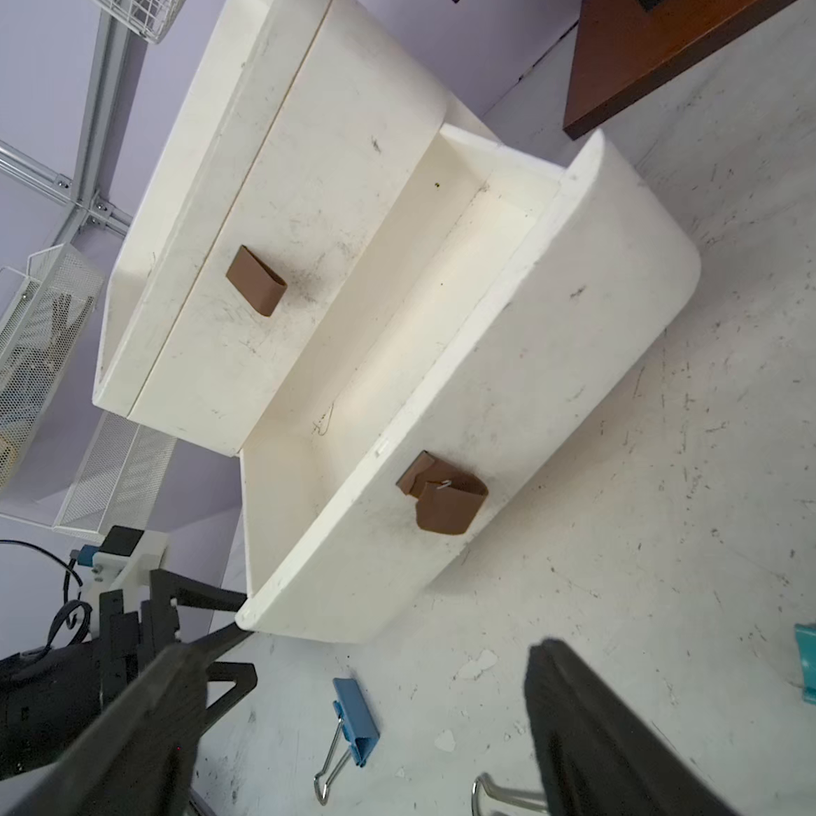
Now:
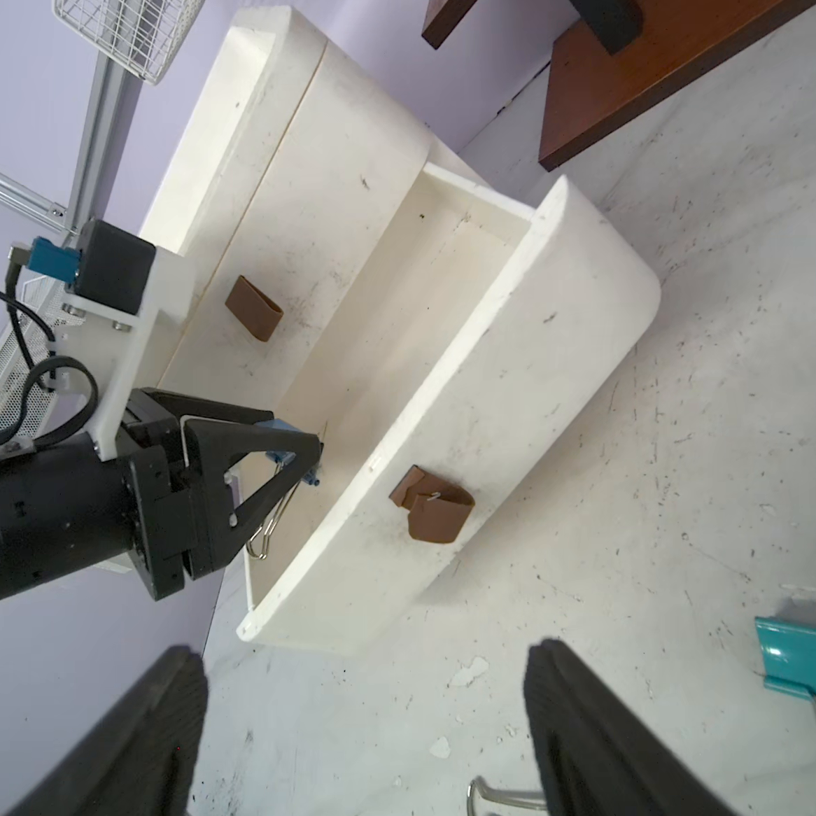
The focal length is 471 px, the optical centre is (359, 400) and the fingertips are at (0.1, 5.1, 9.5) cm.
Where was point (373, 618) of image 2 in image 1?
[378, 608]
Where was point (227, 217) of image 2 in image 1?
[228, 181]
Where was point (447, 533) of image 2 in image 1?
[457, 523]
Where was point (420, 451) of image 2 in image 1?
[430, 435]
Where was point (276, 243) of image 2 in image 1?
[280, 211]
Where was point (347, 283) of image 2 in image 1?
[356, 255]
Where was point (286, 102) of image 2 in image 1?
[291, 54]
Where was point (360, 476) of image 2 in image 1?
[366, 461]
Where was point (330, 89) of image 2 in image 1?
[339, 40]
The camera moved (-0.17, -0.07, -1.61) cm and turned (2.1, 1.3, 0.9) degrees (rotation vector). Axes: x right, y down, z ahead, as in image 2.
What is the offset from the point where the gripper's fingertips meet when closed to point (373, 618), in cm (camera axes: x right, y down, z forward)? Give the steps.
In image 1: (378, 608)
Lens distortion: small, but non-square pixels can throw off triangulation
Depth by eye ≈ 26.7 cm
Right of the camera ≈ 0.8 cm
Down from the camera ≈ 11.5 cm
Offset = (right, down, depth) - fingertips = (0.8, 11.5, 26.7) - (0.1, 5.1, 9.5) = (0.7, 6.4, 17.2) cm
Is that point where the fingertips would close? no
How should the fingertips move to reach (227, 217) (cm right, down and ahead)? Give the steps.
In image 1: (228, 181)
Lens distortion: small, but non-square pixels can throw off triangulation
Depth by eye ≈ 26.6 cm
Right of the camera ≈ -7.4 cm
Down from the camera ≈ -9.6 cm
Offset = (right, down, depth) - fingertips = (-7.4, -9.6, 26.6) - (0.1, 5.1, 9.5) = (-7.5, -14.7, 17.1) cm
Is that point where the fingertips would close? no
